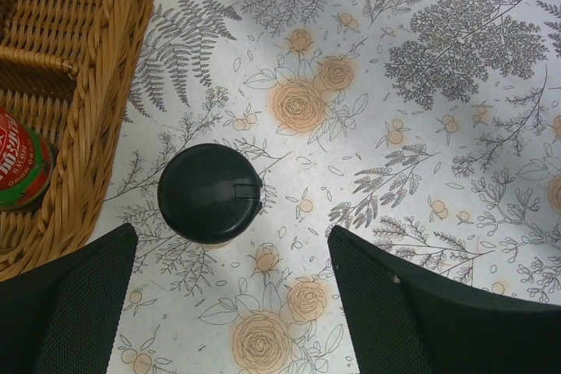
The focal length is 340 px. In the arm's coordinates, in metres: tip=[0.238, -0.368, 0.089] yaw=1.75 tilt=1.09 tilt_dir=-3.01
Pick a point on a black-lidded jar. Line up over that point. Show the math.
Black-lidded jar: pixel (208, 193)
Going straight down, the gripper lands at: (233, 232)
Offset right in the image ≈ -0.011 m
Offset up in the image ≈ 0.012 m
Image right, in the arm's axes = (cos(yaw), sin(yaw)) = (cos(1.75), sin(1.75)) = (-0.178, 0.984)
Image up, in the arm's axes = (-sin(yaw), cos(yaw)) = (-0.984, -0.178)
Move = offset right × image right + offset up × image up = -0.011 × (-0.178, 0.984) + 0.012 × (-0.984, -0.178) = (-0.010, -0.013) m
New position = tip + move = (0.238, -0.368) + (-0.010, -0.013) = (0.228, -0.381) m
Length of the move = √((-0.010)² + (-0.013)²) = 0.016 m
Already lined up (within 0.02 m)? 0.016 < 0.02, so yes
